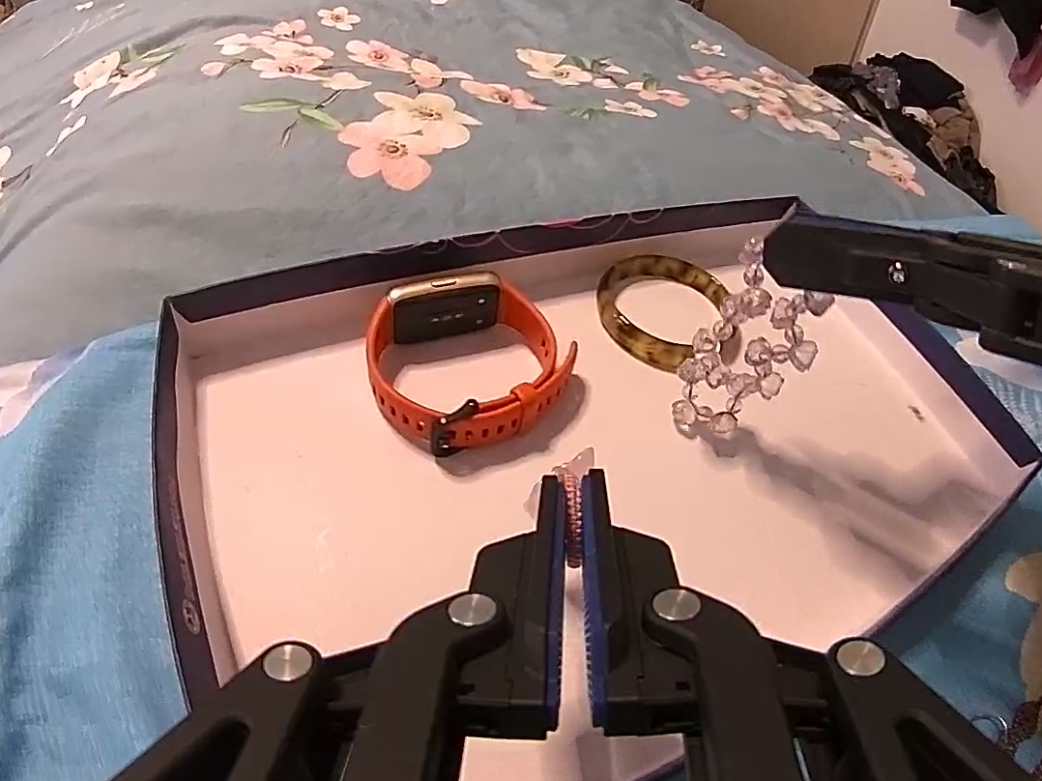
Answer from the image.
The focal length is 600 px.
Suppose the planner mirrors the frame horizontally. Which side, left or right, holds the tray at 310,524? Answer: Right.
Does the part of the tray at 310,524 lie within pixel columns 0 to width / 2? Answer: Yes.
